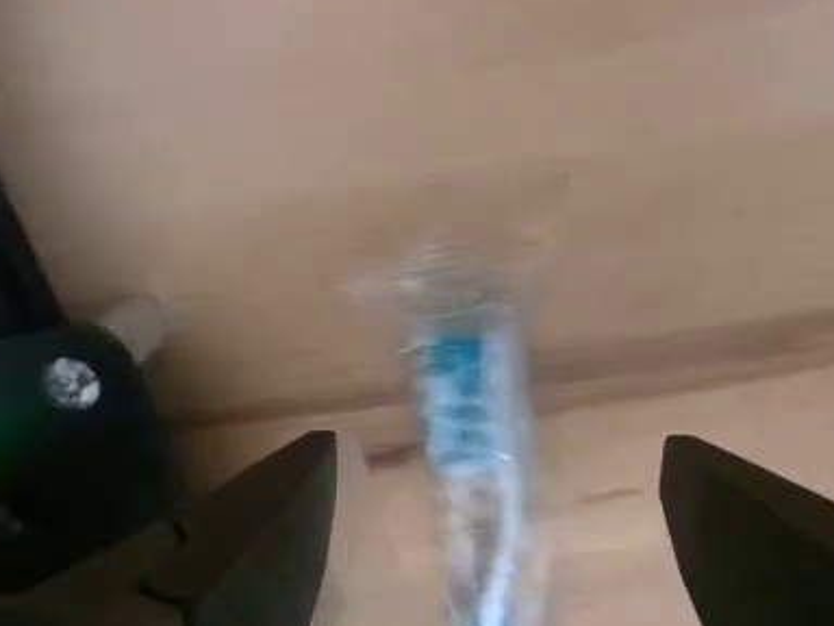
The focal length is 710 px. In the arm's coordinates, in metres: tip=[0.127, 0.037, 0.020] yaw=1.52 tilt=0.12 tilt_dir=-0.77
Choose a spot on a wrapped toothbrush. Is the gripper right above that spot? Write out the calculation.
Wrapped toothbrush: pixel (463, 444)
Where the gripper would land: (511, 352)
Offset right in the image: about -0.010 m
Offset up in the image: about -0.022 m
Image right, in the arm's axes = (cos(yaw), sin(yaw)) = (cos(1.52), sin(1.52)) = (0.051, 0.999)
Image up, in the arm's axes = (-sin(yaw), cos(yaw)) = (-0.999, 0.051)
Move = offset right * image right + offset up * image up = -0.010 * (0.051, 0.999) + (-0.022) * (-0.999, 0.051) = (0.021, -0.011) m
Goal = tip + move = (0.127, 0.037) + (0.021, -0.011) = (0.148, 0.026) m
Length of the move = sqrt(0.021^2 + (-0.011)^2) = 0.024 m
Lined up (within 0.02 m)? 0.024 >= 0.02, so no
